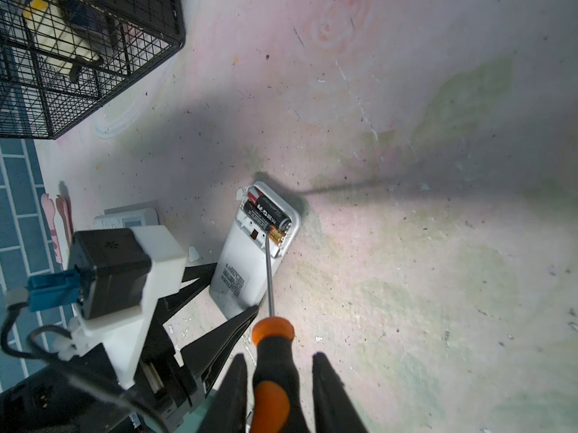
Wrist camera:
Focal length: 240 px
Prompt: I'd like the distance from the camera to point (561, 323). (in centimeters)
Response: about 13.0 cm

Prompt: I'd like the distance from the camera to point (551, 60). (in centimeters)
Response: about 12.2 cm

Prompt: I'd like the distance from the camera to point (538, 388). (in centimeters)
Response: about 13.7 cm

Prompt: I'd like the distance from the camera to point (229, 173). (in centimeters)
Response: about 23.0 cm

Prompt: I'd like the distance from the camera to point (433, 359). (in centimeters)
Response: about 16.2 cm

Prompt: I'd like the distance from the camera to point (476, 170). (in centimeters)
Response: about 14.0 cm

